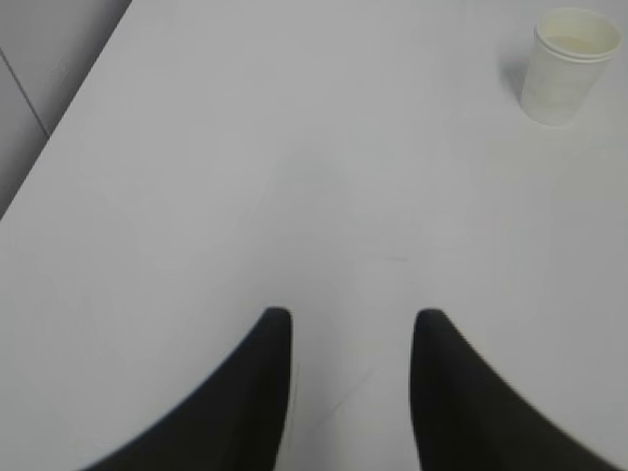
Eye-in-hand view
Compute the depth of the cup in camera coordinates. Answer in inches. Digits only.
Answer:
19.6
What does the cup measure across? Answer in inches. Digits only.
Answer:
2.4
